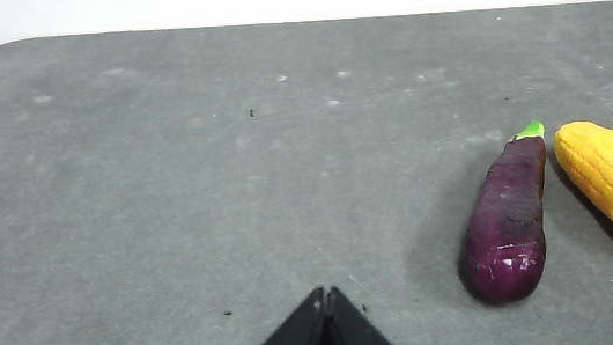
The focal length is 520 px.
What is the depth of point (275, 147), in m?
0.41
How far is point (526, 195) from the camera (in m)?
0.30
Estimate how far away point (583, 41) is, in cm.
57.8
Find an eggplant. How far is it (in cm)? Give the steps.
Location: (503, 256)
Endpoints: (473, 211), (541, 211)
Apparent size = 541 - 473 = 68 px
True size ~ 3.5 cm
Depth = focal length * true size / apparent size = 520 * 3.5 / 68 = 26.8 cm
